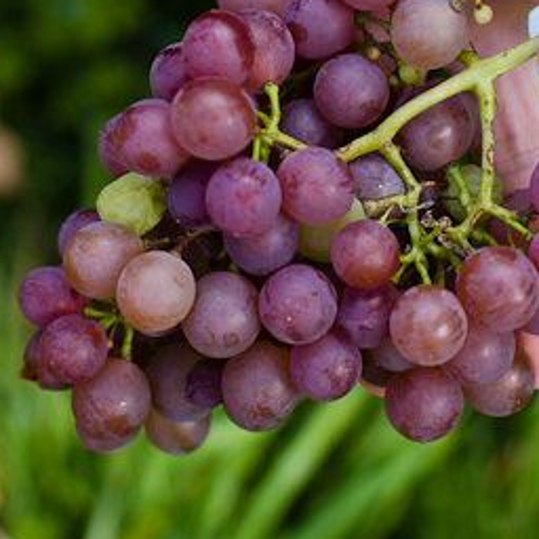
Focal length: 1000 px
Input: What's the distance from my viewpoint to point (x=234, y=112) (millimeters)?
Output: 194
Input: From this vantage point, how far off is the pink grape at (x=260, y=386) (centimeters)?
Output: 21.3
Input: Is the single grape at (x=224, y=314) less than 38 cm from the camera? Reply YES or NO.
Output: YES
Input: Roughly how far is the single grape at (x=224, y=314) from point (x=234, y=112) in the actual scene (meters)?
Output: 0.043
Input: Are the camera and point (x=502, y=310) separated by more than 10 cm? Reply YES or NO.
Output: YES
